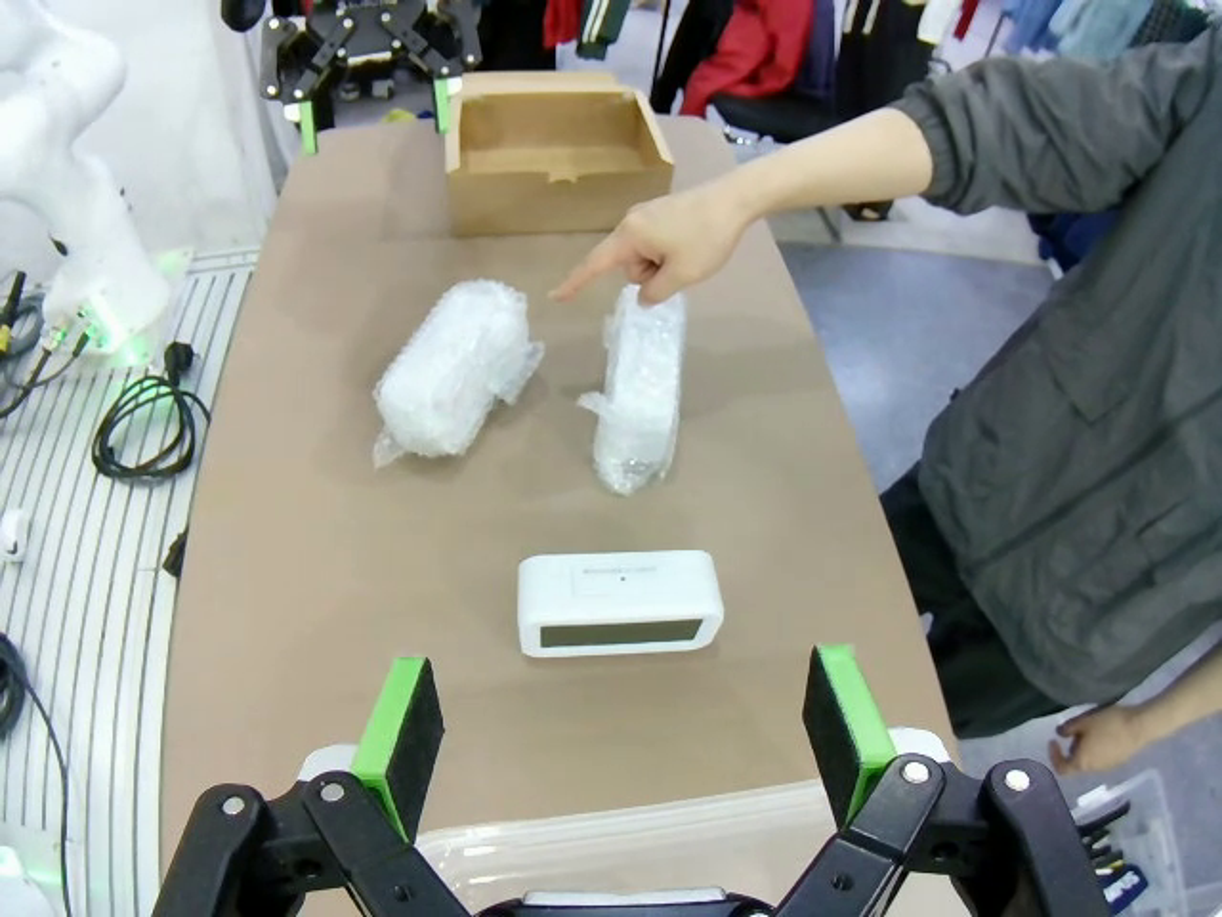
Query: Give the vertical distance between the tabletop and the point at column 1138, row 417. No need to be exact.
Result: 16 centimeters
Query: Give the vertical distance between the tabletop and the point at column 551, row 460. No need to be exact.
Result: 0 centimeters
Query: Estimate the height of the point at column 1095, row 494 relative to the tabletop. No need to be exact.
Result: 9 centimeters
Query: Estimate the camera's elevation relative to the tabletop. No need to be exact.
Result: 48 centimeters
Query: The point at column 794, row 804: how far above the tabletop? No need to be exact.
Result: 9 centimeters
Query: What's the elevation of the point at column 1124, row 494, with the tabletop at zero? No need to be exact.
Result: 11 centimeters
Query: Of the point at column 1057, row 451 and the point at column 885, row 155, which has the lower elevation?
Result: The point at column 1057, row 451
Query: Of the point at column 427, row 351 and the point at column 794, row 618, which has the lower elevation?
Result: The point at column 794, row 618
